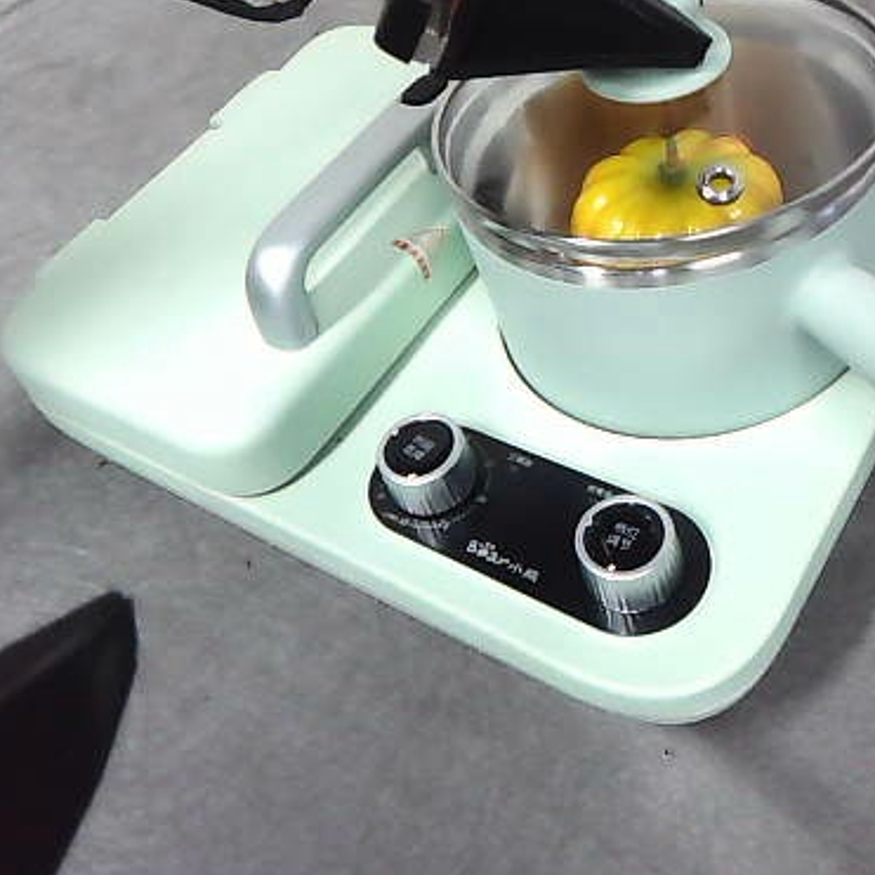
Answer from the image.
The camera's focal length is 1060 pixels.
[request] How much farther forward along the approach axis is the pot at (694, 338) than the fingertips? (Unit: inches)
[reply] 8.6
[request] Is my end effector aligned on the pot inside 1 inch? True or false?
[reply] false
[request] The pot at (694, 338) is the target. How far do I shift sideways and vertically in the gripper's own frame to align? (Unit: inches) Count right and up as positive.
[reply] (+2.1, -1.7)
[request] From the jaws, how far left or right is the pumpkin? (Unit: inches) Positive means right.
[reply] +1.9
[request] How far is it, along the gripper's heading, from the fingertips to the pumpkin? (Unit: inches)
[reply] 10.6
